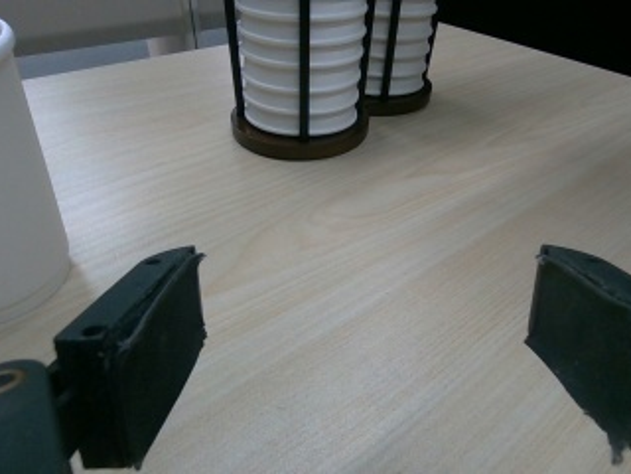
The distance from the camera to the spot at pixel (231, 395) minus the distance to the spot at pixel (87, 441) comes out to 10 centimetres.
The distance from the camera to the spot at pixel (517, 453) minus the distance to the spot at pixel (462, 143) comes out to -17 centimetres.
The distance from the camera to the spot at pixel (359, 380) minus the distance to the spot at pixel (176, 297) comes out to 8 centimetres.
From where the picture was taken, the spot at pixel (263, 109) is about 28 centimetres away.
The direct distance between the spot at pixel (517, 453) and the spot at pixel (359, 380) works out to 6 centimetres.
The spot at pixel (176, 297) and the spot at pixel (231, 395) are 9 centimetres apart.
